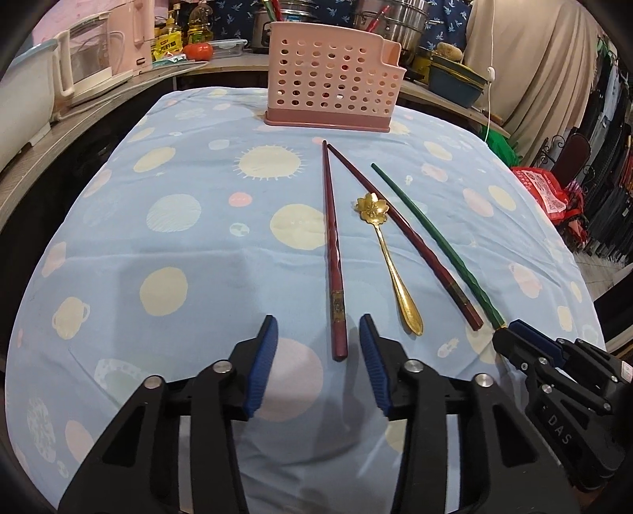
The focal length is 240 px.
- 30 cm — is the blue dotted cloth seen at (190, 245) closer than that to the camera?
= Yep.
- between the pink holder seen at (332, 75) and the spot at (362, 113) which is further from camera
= spot at (362, 113)
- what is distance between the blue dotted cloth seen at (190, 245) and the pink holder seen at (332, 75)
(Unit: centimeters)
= 25.9
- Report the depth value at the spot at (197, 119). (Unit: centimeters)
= 28.7
